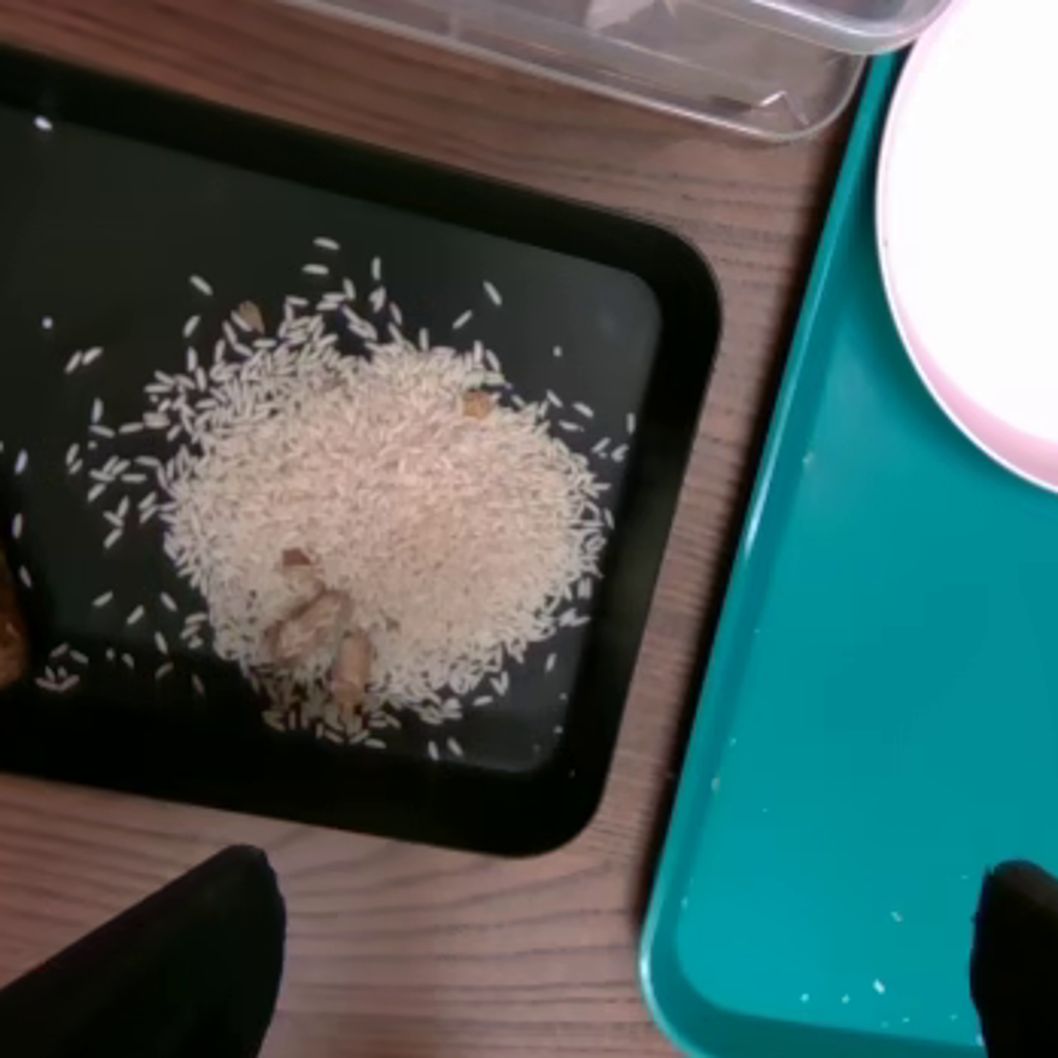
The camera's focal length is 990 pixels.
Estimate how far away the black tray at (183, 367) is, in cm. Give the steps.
True size ~ 19.9 cm
Edges: (112, 786), (226, 115)
Size in the image = sqrt((226 - 112)**2 + (786 - 115)**2) = 681 px
Distance from the camera = focal length * true size / size in the image = 990 * 19.9 / 681 = 28.9 cm
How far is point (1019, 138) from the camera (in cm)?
30.5
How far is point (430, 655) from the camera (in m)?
0.313
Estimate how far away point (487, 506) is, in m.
0.305
